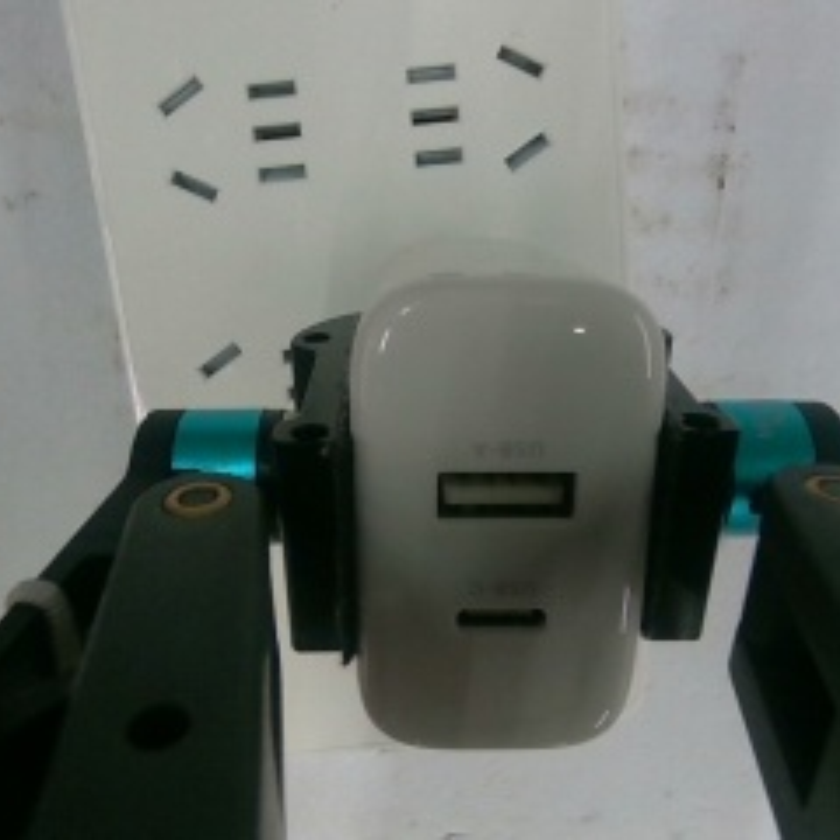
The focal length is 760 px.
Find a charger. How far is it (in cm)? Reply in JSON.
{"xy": [509, 362], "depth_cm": 8.6}
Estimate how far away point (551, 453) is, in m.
0.088
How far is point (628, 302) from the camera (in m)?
0.085
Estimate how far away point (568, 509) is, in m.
0.090
